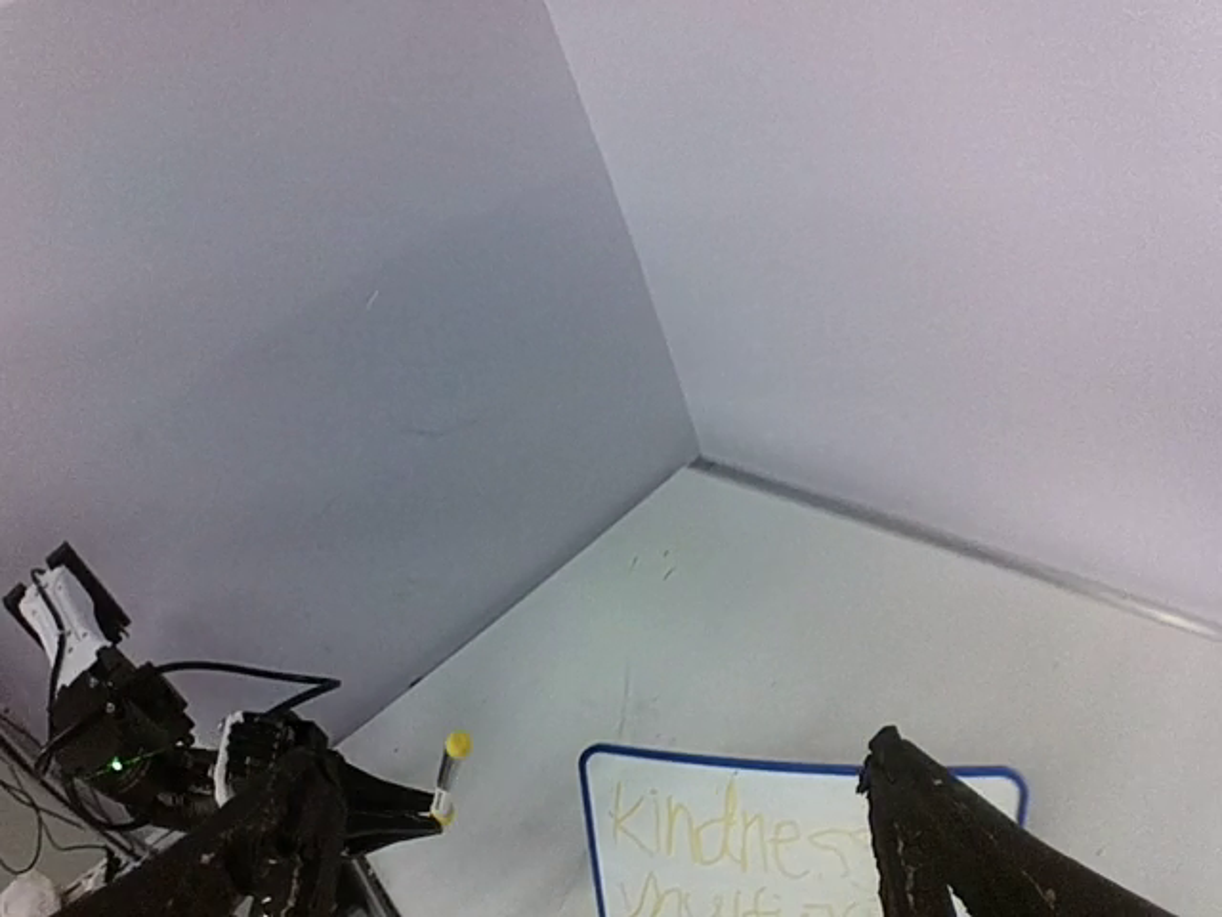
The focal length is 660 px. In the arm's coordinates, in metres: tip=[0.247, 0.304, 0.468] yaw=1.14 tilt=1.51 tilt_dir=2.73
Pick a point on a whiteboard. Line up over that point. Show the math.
Whiteboard: at (697, 835)
Where the gripper would land: below the image
Gap right in the image ≈ -0.044 m
Gap up in the image ≈ 0.154 m
Image right, in the arm's axes = (cos(yaw), sin(yaw)) = (cos(1.14), sin(1.14)) = (0.418, 0.909)
Image up, in the arm's axes = (-sin(yaw), cos(yaw)) = (-0.909, 0.418)
Move = gap right × image right + gap up × image up = -0.044 × (0.418, 0.909) + 0.154 × (-0.909, 0.418) = (-0.158, 0.024) m
New position = tip + move = (0.247, 0.304) + (-0.158, 0.024) = (0.089, 0.328) m
Length of the move = √((-0.158)² + 0.024²) = 0.160 m
Lined up to begin with (within 0.02 m)? 0.160 ≥ 0.02, so no
